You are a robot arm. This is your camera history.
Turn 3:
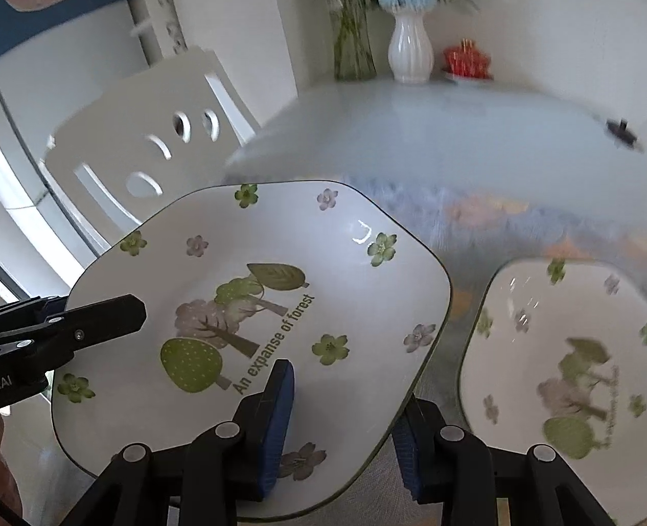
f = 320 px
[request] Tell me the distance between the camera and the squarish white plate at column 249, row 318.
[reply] Approximately 0.149 metres.
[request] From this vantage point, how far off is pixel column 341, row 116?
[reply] It's 0.456 metres away.
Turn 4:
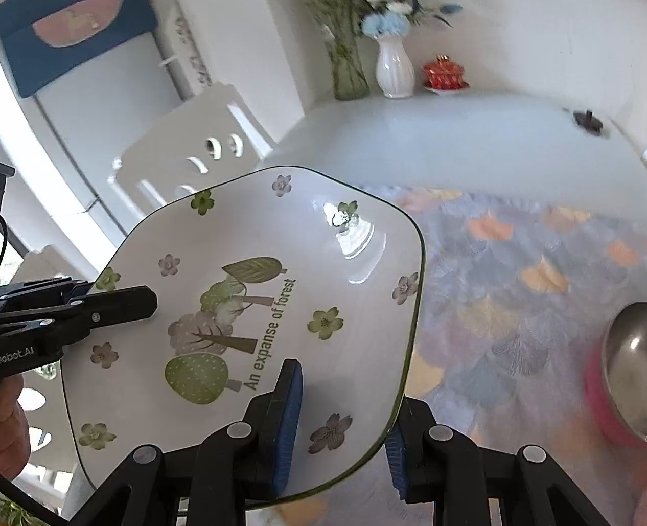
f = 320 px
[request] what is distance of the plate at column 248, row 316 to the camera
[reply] I'd estimate 0.154 metres.
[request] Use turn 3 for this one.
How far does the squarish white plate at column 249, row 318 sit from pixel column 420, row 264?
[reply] I get 0.085 metres.
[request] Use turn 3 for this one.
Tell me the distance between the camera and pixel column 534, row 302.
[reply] 0.177 metres or so.
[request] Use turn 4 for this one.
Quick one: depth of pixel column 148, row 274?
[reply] Depth: 0.176 metres.
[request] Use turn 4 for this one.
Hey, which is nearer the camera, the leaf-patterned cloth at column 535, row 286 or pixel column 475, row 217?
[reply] Pretty sure it's the leaf-patterned cloth at column 535, row 286.
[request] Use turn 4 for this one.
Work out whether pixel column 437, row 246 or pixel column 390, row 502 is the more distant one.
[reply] Pixel column 437, row 246 is farther.
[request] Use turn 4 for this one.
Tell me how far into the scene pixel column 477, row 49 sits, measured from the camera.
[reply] It's about 0.578 metres away.
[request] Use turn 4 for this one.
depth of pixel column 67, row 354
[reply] Looks like 0.131 metres.
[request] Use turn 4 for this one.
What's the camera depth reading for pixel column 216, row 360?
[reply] Pixel column 216, row 360 sits about 0.143 metres away.
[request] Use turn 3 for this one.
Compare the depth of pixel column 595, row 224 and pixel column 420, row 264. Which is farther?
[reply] Pixel column 595, row 224 is the more distant one.
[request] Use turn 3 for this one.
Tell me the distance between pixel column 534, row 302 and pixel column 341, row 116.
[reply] Looks like 0.394 metres.
